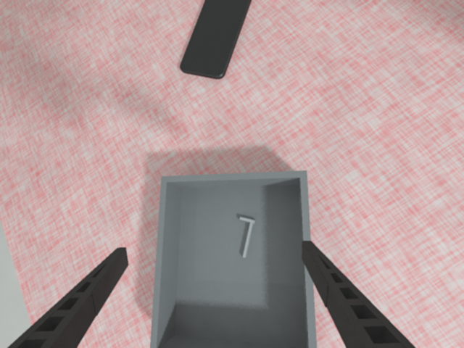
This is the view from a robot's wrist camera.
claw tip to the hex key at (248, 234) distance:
15 centimeters
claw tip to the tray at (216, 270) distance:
16 centimeters
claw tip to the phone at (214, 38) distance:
32 centimeters
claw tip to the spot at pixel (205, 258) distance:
17 centimeters
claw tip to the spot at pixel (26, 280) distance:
36 centimeters
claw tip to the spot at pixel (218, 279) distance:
17 centimeters
